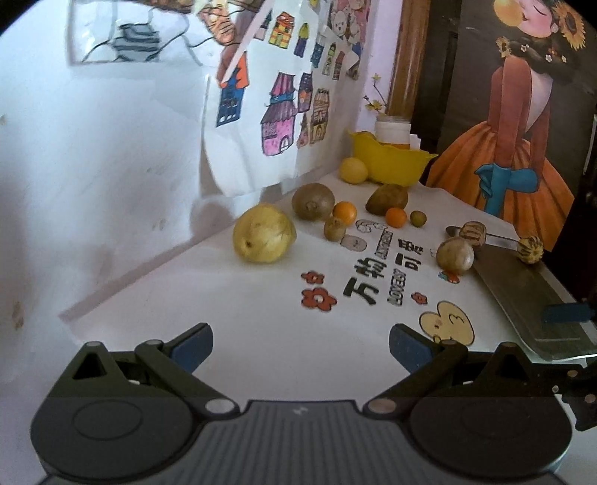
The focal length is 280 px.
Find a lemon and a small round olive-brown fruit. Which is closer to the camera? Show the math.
Lemon: pixel (353, 171), depth ≈ 54.9 cm
Small round olive-brown fruit: pixel (334, 230), depth ≈ 32.2 cm
Compare the depths: 32.2 < 54.9
Closer: small round olive-brown fruit
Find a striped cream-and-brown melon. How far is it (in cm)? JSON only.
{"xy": [529, 246], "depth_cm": 35.2}
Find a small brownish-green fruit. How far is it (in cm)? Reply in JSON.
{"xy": [417, 218], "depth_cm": 42.0}
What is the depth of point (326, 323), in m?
0.212
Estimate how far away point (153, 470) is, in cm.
3.3
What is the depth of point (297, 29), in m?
0.260
